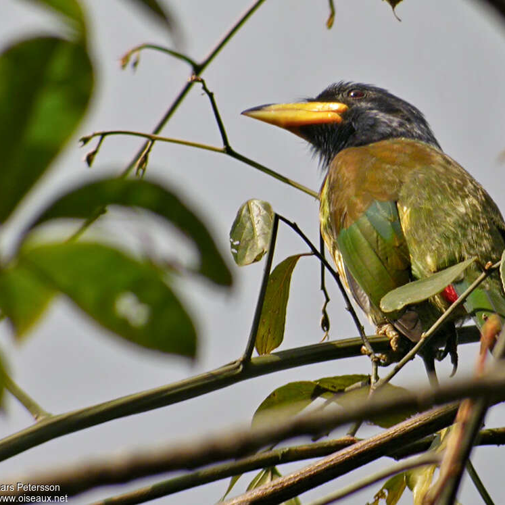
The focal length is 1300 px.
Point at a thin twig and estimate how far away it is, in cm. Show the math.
Position in the image: (207, 148)
Opposite edges: (83, 138), (316, 193)
Apparent span = sqrt((316 - 83)^2 + (193 - 138)^2) = 239 px
True span ≈ 11.2 cm
Distance from the camera = focal length * true span / apparent span = 1300 * 11.2 / 239 = 60.9 cm
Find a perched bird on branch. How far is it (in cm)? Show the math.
Position in the image: (397, 205)
Opposite edges: (322, 94), (480, 325)
Apparent span = sqrt((480 - 322)^2 + (325 - 94)^2) = 280 px
True span ≈ 16.1 cm
Distance from the camera = focal length * true span / apparent span = 1300 * 16.1 / 280 = 74.8 cm
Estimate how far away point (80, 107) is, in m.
0.326
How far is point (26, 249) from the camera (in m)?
0.325
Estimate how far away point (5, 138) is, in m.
0.324
